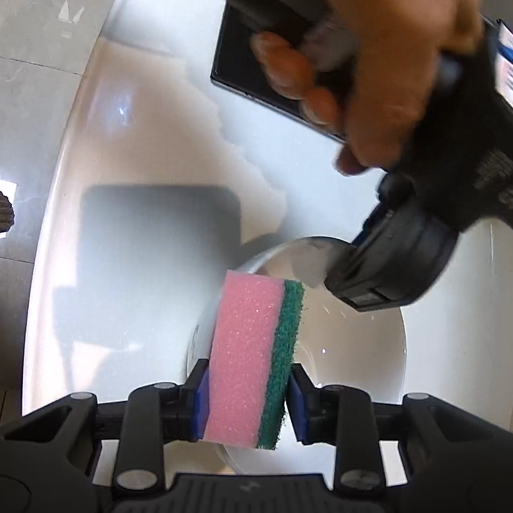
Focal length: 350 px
Prompt: What's the grasp width for the pink-and-green foam sponge at (254, 352), in inches? Digits only.
Response: 1.2

Prompt: What does the pink-and-green foam sponge at (254, 352) measure lengthwise, in inches? Digits only.
Response: 2.8

